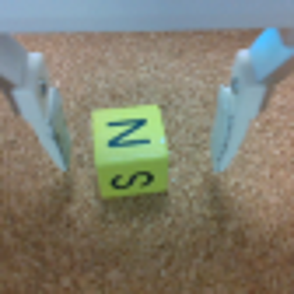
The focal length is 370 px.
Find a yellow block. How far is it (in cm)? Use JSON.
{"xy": [131, 152], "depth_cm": 17.2}
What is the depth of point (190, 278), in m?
0.17
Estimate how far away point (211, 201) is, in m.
0.20
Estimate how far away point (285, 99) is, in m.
0.24
